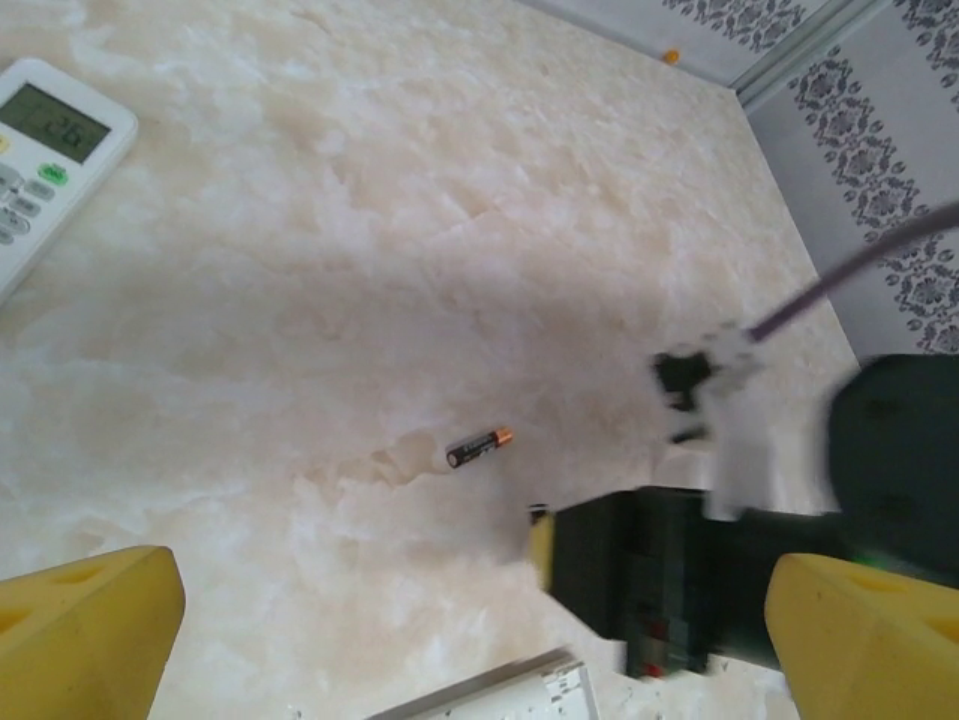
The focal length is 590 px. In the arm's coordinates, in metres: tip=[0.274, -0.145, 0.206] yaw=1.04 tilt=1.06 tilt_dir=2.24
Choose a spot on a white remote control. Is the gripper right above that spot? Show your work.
White remote control: at (65, 134)
Where the gripper would land: (214, 638)
Error right in the image ≈ -0.112 m
Error up in the image ≈ 0.206 m
Image right, in the arm's axes = (cos(yaw), sin(yaw)) = (cos(1.04), sin(1.04)) = (0.506, 0.862)
Image up, in the arm's axes = (-sin(yaw), cos(yaw)) = (-0.862, 0.506)
Move = error right × image right + error up × image up = -0.112 × (0.506, 0.862) + 0.206 × (-0.862, 0.506) = (-0.234, 0.008) m
Target = tip + move = (0.274, -0.145) + (-0.234, 0.008) = (0.040, -0.137) m
Distance to move = √((-0.234)² + 0.008²) = 0.234 m
Lined up (within 0.02 m)? 0.234 ≥ 0.02, so no
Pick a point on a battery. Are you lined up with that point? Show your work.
Battery: at (471, 449)
Where the gripper would land: (214, 638)
Error right in the image ≈ 0.115 m
Error up in the image ≈ 0.101 m
Image right, in the arm's axes = (cos(yaw), sin(yaw)) = (cos(1.04), sin(1.04)) = (0.506, 0.862)
Image up, in the arm's axes = (-sin(yaw), cos(yaw)) = (-0.862, 0.506)
Move = error right × image right + error up × image up = 0.115 × (0.506, 0.862) + 0.101 × (-0.862, 0.506) = (-0.029, 0.150) m
Target = tip + move = (0.274, -0.145) + (-0.029, 0.150) = (0.245, 0.005) m
Distance to move = √((-0.029)² + 0.150²) = 0.153 m
Lined up (within 0.02 m)? 0.153 ≥ 0.02, so no
